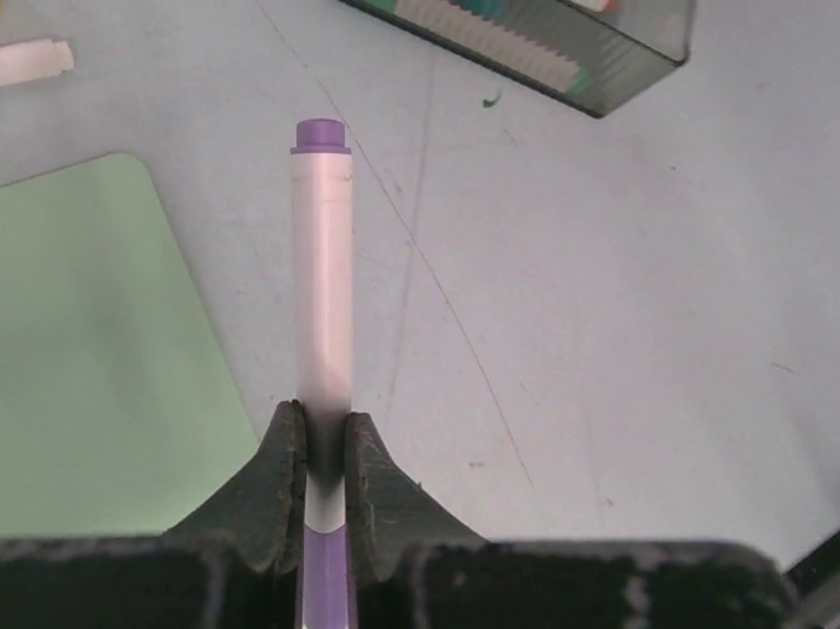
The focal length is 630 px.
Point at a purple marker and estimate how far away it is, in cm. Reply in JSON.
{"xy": [322, 167], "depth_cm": 12.6}
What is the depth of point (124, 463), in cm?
21.9
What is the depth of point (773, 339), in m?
0.301
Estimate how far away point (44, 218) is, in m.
0.224
